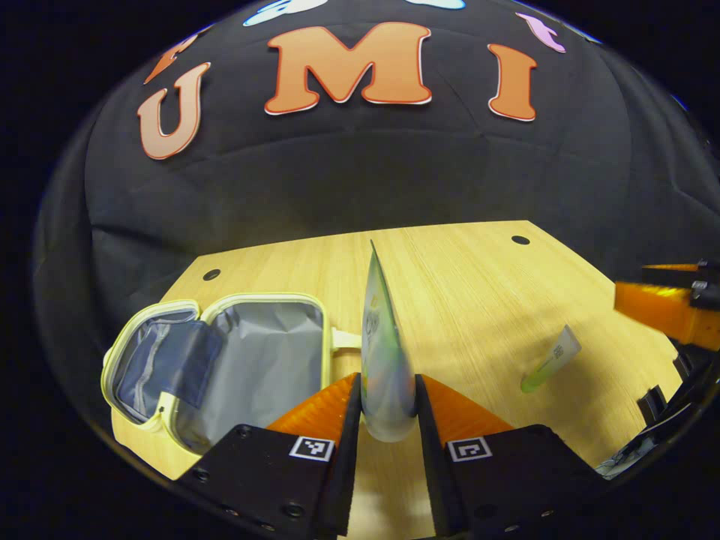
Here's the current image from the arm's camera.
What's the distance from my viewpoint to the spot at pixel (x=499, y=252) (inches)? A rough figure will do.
Approximately 21 in.
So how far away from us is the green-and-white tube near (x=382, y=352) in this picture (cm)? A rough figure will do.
Approximately 12 cm.
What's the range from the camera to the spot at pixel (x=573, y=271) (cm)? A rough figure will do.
Approximately 42 cm.
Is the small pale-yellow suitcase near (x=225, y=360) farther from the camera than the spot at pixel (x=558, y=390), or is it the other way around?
The small pale-yellow suitcase near (x=225, y=360).
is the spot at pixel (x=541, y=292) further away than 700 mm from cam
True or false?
False.
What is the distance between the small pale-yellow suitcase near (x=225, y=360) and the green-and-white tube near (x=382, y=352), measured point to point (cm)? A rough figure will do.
Approximately 35 cm.
